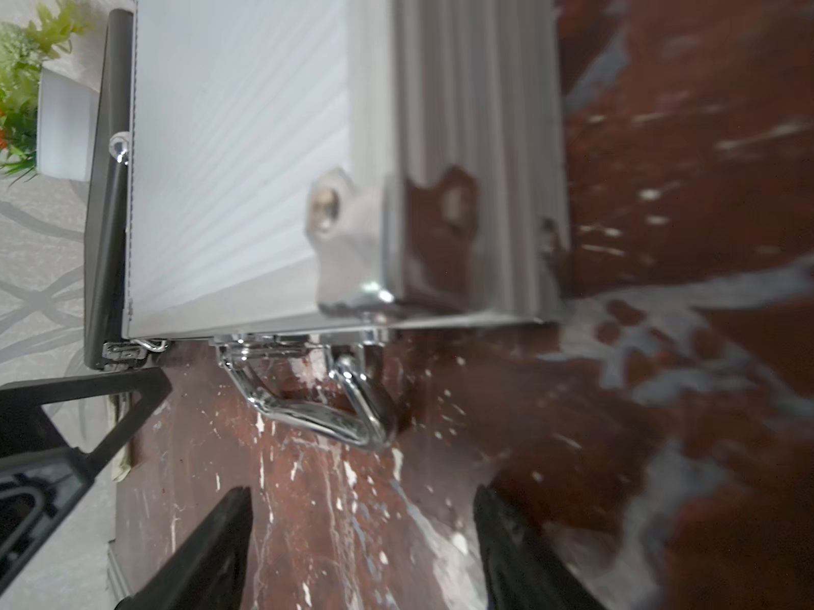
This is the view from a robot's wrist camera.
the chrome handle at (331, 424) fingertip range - 4.5 centimetres.
